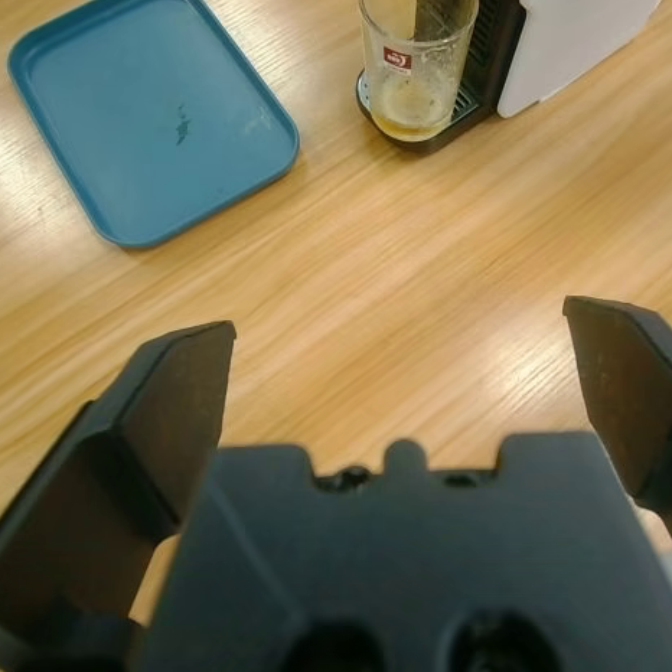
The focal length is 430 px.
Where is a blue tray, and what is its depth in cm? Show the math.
Position in the image: (152, 108)
Opposite edges: (55, 159), (244, 55)
Size in pixels = sqrt((244 - 55)**2 + (159 - 55)**2) = 216 px
Real size ~ 17.3 cm
Depth = focal length * real size / size in pixels = 430 * 17.3 / 216 = 34.4 cm
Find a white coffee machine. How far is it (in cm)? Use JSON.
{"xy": [571, 39], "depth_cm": 31.8}
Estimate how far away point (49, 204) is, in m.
0.33
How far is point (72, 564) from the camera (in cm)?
6.6
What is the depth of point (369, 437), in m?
0.30
